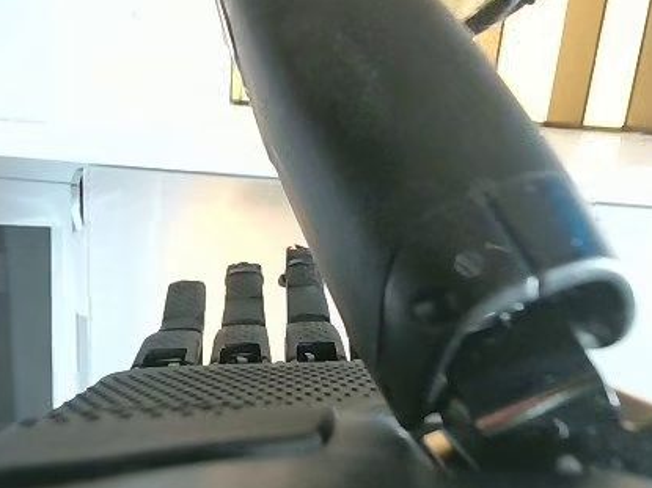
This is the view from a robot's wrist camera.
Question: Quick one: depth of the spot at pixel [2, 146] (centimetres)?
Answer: 25.3 cm

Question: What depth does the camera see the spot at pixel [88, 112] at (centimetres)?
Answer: 25.4 cm

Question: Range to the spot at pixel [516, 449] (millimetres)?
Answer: 61 mm

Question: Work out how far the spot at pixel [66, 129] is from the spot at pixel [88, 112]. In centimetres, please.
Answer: 1.5 cm

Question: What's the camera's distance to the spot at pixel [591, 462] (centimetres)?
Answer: 6.2 cm

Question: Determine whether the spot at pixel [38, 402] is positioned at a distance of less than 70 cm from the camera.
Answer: yes

